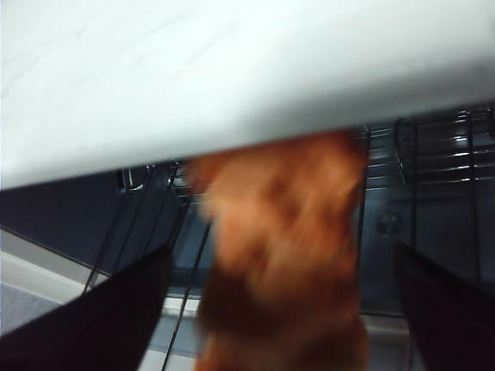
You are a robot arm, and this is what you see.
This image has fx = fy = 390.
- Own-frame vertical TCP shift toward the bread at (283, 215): up
